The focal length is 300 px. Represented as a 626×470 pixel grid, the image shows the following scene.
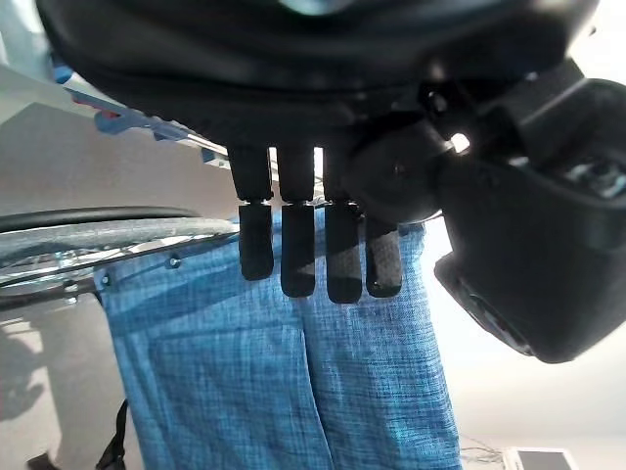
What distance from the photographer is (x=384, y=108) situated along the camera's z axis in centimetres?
6.1

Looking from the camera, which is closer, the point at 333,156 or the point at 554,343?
the point at 554,343

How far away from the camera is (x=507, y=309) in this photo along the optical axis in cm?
6.7

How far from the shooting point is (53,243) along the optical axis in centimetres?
20.5

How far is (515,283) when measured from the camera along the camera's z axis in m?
0.063

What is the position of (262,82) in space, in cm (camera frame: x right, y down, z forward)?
(-1.1, -2.8, 5.2)

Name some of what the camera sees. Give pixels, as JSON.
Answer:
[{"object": "blue cloth", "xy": [275, 372]}]

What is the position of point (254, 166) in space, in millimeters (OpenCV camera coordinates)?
(-29, -31, 120)

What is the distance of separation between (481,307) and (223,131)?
75mm

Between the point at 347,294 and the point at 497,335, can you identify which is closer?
the point at 497,335

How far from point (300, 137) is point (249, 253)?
0.078 m

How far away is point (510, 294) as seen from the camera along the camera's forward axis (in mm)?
65

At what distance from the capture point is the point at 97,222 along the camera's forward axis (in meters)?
0.216

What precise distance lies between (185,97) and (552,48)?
0.062 metres

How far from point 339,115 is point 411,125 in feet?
0.064

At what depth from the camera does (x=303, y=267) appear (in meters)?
0.128

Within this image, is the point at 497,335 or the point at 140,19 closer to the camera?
the point at 140,19

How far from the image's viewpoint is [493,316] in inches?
2.82
